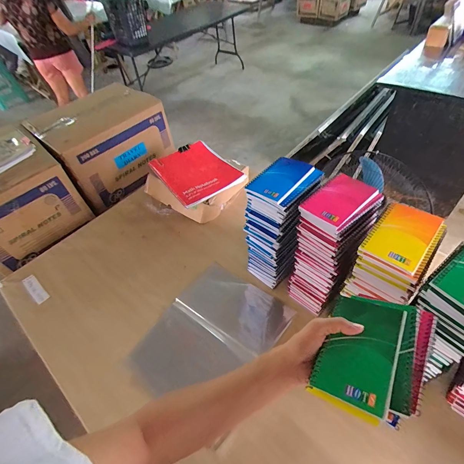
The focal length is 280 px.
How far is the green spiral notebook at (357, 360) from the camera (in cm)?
34.7
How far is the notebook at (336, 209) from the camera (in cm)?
50.8
